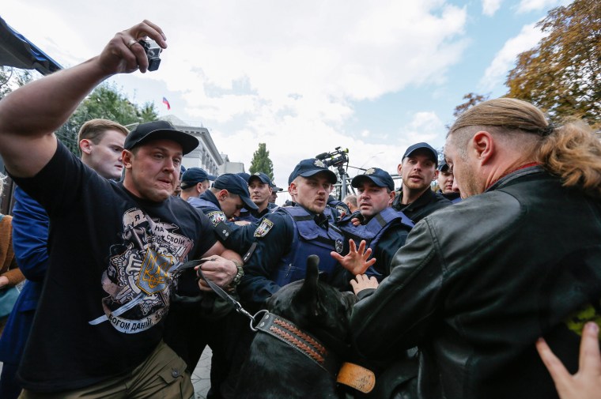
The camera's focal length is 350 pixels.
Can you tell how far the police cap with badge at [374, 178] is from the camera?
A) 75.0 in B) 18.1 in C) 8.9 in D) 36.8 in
A) 75.0 in
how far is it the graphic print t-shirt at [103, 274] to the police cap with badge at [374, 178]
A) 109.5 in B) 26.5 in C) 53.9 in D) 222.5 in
C) 53.9 in
